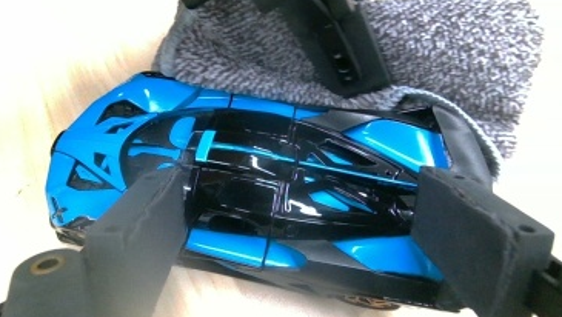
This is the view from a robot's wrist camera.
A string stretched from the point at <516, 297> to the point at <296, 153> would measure 2.6 in.
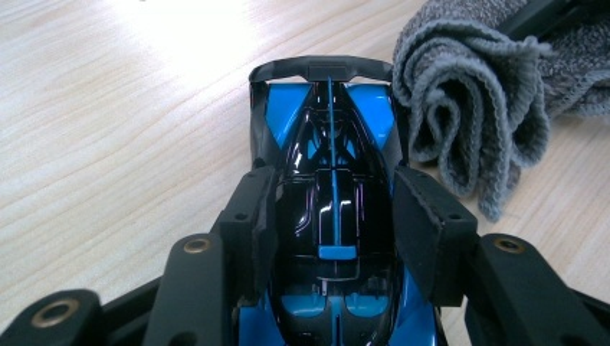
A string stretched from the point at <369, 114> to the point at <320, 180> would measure 1.5 in.
